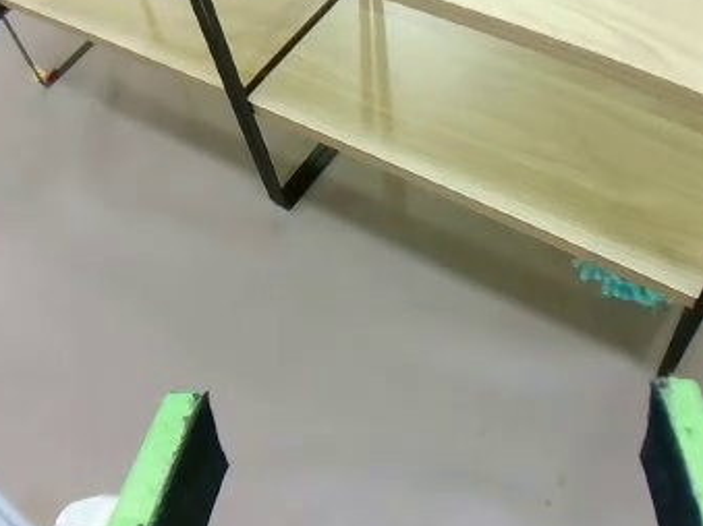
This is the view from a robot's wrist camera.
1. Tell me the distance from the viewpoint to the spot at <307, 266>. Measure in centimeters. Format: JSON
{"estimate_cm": 71.5}
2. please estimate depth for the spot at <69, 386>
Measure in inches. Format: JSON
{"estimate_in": 27.1}
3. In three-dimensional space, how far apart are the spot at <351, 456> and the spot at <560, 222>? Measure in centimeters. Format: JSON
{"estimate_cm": 26.3}
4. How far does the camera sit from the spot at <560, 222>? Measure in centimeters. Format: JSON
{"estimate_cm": 51.3}
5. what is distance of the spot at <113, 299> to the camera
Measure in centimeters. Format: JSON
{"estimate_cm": 72.9}
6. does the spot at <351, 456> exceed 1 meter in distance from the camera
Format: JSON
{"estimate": false}
